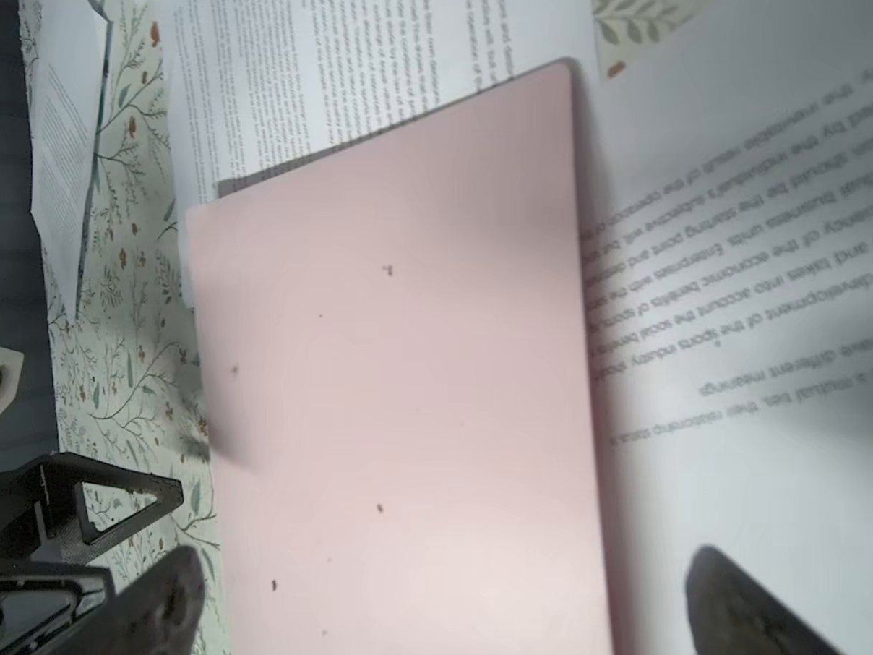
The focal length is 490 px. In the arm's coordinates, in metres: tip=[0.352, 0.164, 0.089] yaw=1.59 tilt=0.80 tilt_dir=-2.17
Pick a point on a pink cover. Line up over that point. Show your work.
Pink cover: pixel (386, 280)
Spot straight below the gripper: (593, 465)
Error right in the picture ≈ -0.082 m
Error up in the picture ≈ 0.054 m
Picture right, in the arm's axes = (cos(yaw), sin(yaw)) = (cos(1.59), sin(1.59)) = (-0.019, 1.000)
Picture up, in the arm's axes = (-sin(yaw), cos(yaw)) = (-1.000, -0.019)
Move = error right × picture right + error up × picture up = -0.082 × (-0.019, 1.000) + 0.054 × (-1.000, -0.019) = (-0.052, -0.083) m
Goal = tip + move = (0.352, 0.164) + (-0.052, -0.083) = (0.300, 0.081) m
Length of the move = √((-0.052)² + (-0.083)²) = 0.098 m
Already lined up (within 0.02 m)? 0.098 ≥ 0.02, so no
